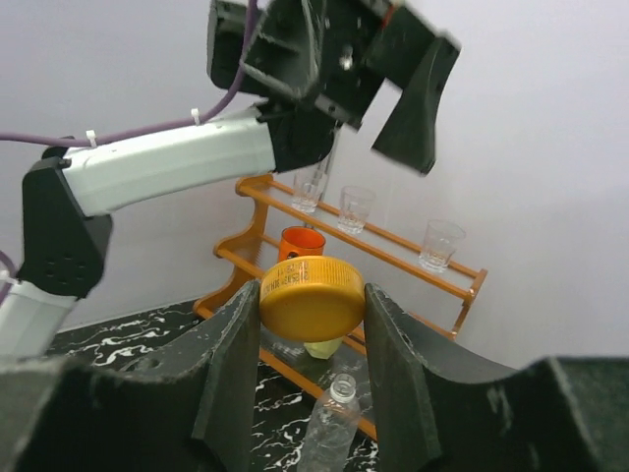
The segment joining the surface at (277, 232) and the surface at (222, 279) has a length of 20.8 centimeters.
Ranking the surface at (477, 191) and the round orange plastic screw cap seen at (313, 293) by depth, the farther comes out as the surface at (477, 191).
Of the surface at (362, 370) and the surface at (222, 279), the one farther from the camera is the surface at (222, 279).
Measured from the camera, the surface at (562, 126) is 62.1 centimeters away.
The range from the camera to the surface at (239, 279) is 91.2 centimeters.
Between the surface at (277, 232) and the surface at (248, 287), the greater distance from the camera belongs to the surface at (277, 232).
